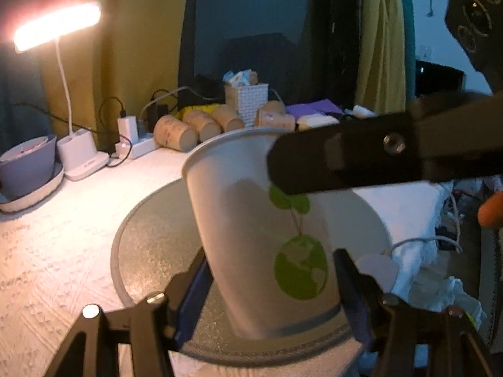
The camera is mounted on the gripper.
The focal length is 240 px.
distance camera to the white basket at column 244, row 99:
58.5 cm
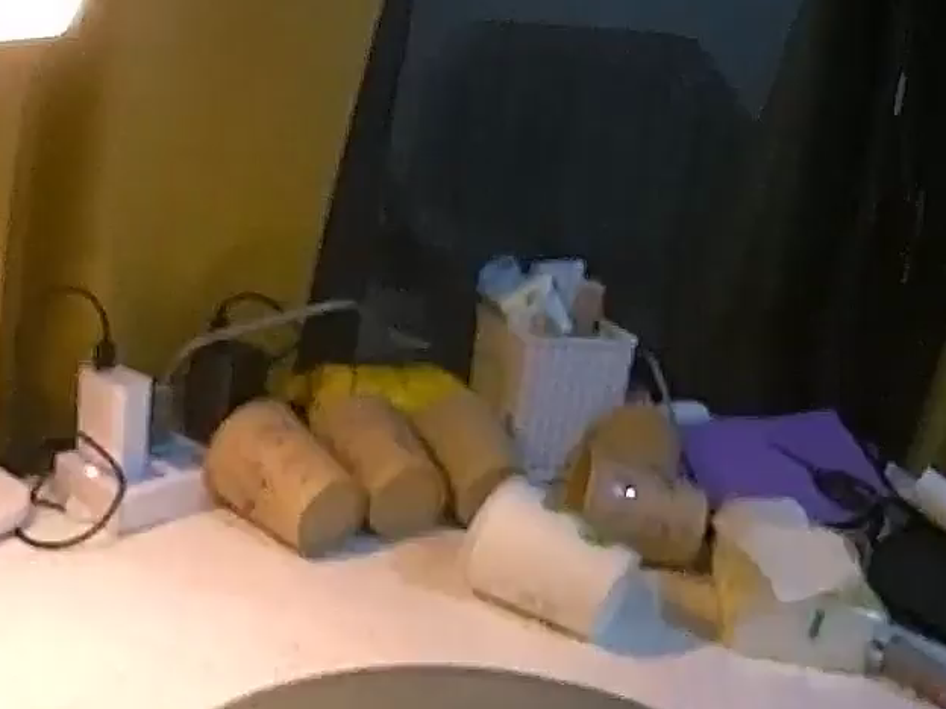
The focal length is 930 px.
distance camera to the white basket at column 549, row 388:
67.9 cm
